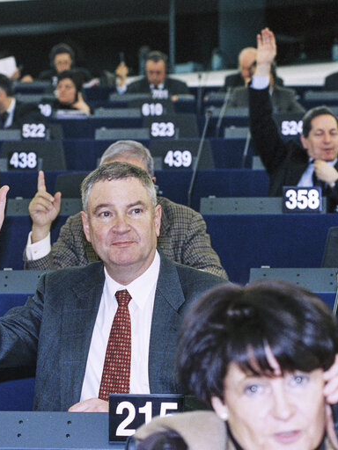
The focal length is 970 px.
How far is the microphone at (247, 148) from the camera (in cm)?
718.0
